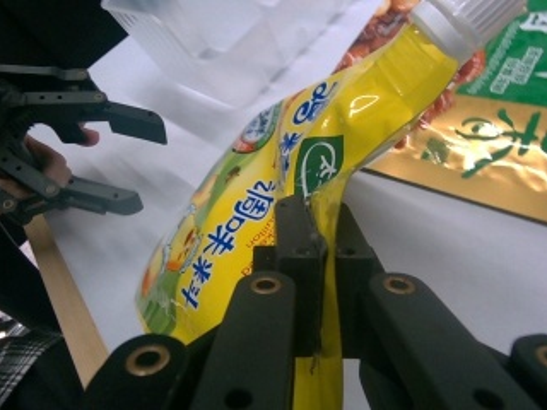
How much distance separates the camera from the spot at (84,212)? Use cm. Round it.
About 31 centimeters
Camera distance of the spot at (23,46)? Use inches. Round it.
About 42 inches
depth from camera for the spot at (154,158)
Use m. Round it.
About 0.32 meters
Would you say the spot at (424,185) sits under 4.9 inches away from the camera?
No
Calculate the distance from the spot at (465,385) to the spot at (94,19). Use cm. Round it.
About 138 centimeters
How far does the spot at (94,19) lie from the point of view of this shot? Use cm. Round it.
About 115 centimeters
